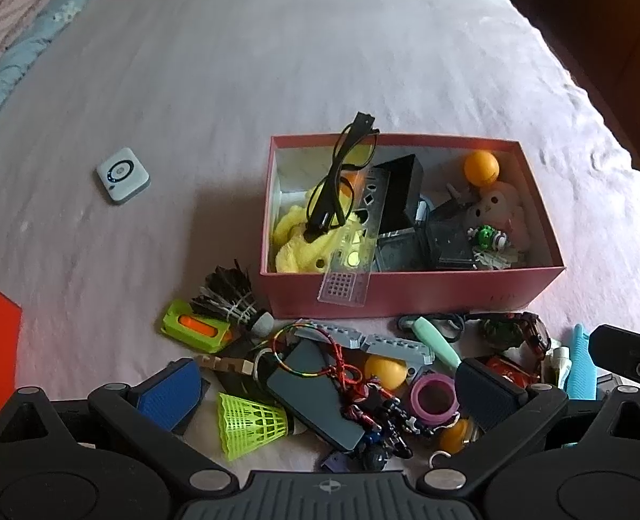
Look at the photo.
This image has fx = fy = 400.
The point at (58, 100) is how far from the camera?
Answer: about 641 millimeters
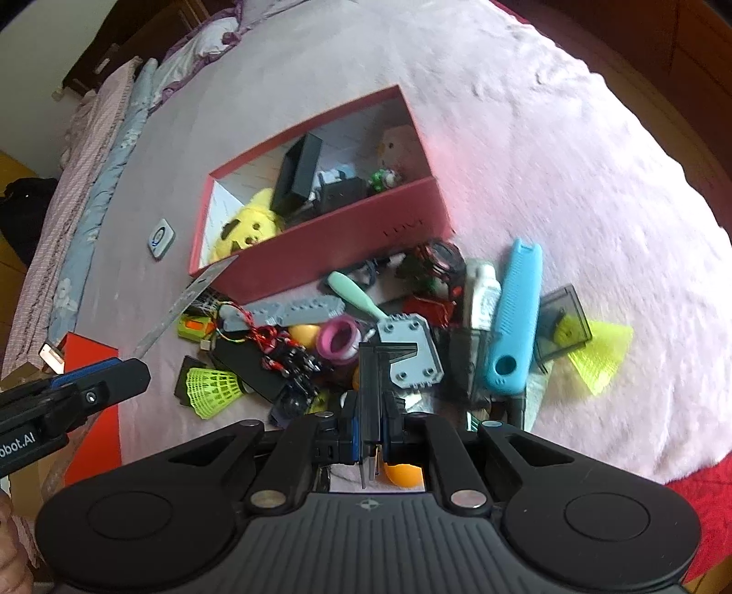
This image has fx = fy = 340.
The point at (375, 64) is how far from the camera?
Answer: about 507 millimeters
